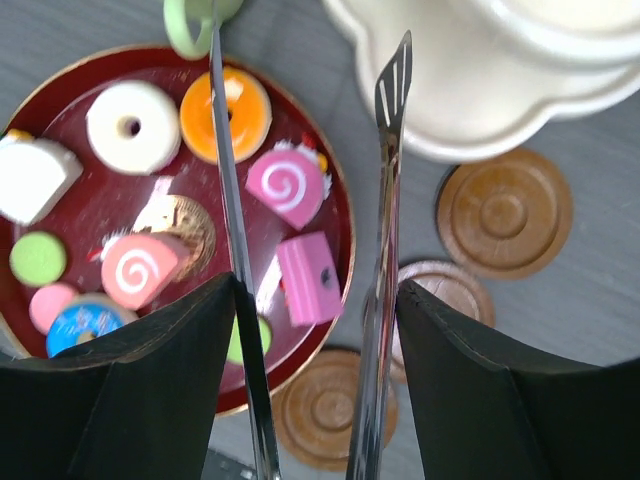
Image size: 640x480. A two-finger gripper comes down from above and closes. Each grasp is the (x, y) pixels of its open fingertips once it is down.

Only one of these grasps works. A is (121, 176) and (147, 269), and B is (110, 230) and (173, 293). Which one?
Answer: B

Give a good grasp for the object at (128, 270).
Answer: [[134, 220], [161, 312]]

